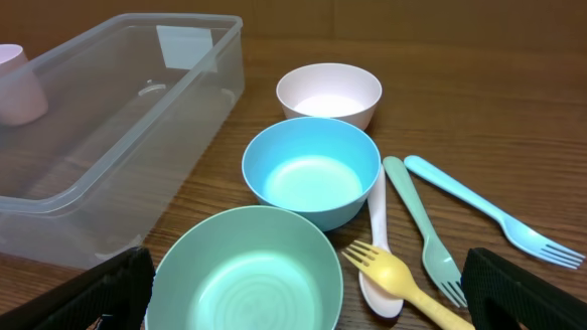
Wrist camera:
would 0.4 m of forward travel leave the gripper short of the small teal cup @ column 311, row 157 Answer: No.
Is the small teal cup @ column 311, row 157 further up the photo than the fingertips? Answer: Yes.
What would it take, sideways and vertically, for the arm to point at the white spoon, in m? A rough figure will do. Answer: 0.05 to the right, 0.12 down
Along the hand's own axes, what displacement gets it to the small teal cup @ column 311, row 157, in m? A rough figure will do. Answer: 0.01 to the right, 0.08 down, 0.24 forward
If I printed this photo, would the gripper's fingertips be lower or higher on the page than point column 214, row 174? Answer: Lower.
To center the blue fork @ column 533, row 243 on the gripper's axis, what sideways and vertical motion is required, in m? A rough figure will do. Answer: 0.18 to the right, 0.10 down
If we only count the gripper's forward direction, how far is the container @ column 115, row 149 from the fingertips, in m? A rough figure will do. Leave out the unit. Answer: 0.13
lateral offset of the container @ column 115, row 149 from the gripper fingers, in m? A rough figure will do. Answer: 0.13 to the left
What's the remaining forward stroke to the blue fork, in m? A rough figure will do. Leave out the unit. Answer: 0.13
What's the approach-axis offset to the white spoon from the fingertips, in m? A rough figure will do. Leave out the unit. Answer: 0.08
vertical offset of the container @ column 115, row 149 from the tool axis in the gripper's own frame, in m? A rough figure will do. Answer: 0.02 down
